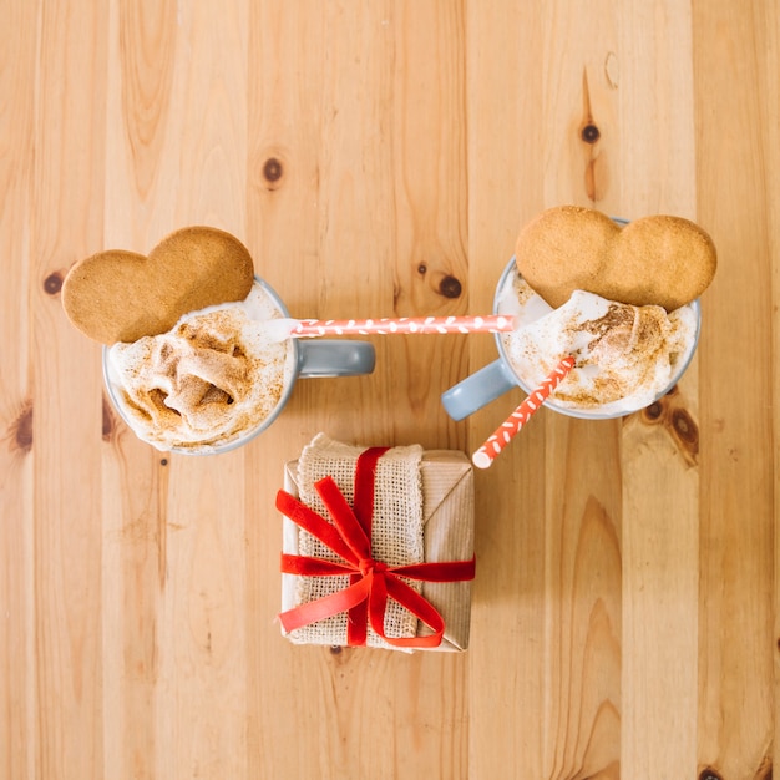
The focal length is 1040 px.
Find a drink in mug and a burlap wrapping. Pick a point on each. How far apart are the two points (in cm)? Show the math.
Drink in mug: at (221, 375), depth ≈ 47.3 cm
Burlap wrapping: at (385, 531), depth ≈ 52.0 cm
Offset in the image plane ≈ 10.8 cm
Depth offset = 52.0 − 47.3 = 4.7 cm
Straight-line distance = √(offset in the image plane² + depth offset²) = √(10.8² + 4.7²) = 11.8 cm
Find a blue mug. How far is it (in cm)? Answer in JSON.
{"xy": [508, 376], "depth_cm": 49.6}
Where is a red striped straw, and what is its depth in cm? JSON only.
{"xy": [404, 324], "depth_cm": 47.2}
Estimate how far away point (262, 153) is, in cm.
58.3
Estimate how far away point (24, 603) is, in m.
0.592
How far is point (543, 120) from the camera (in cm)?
57.0
